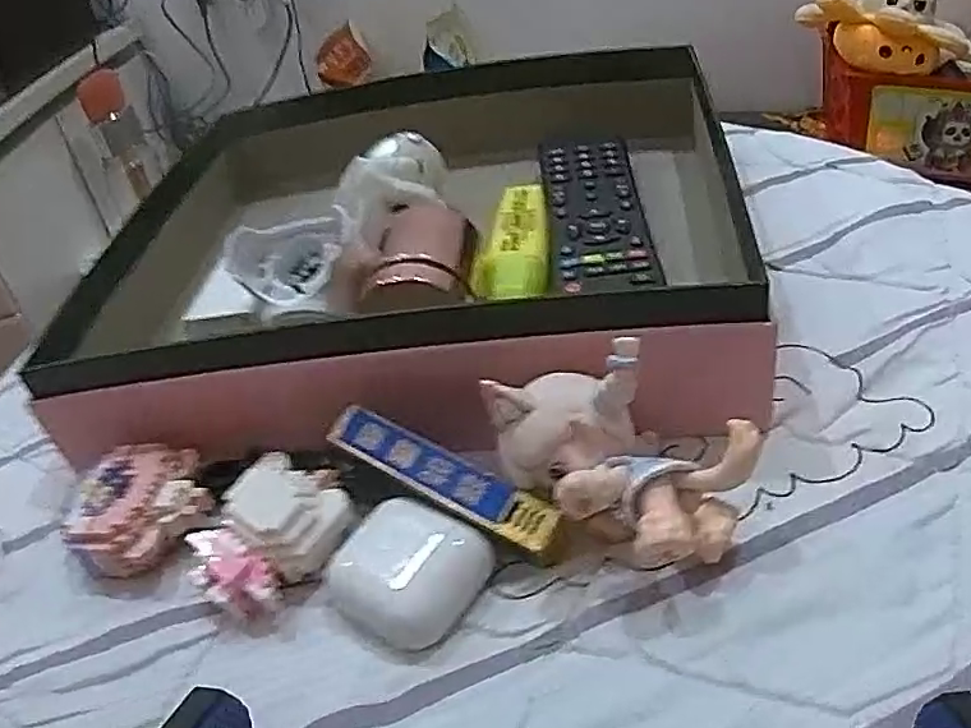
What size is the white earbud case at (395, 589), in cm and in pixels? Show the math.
Physical size ≈ 4.2 cm
Edges: (364, 634), (448, 516)
Size in the image = √((448 − 364)² + (634 − 516)²) = 145 px
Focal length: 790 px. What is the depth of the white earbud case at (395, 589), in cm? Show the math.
Depth = focal length × physical size ÷ size in the image = 790 × 4.2 ÷ 145 = 22.9 cm
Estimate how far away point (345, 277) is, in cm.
28.5
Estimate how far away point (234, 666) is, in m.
0.220
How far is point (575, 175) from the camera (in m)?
0.356
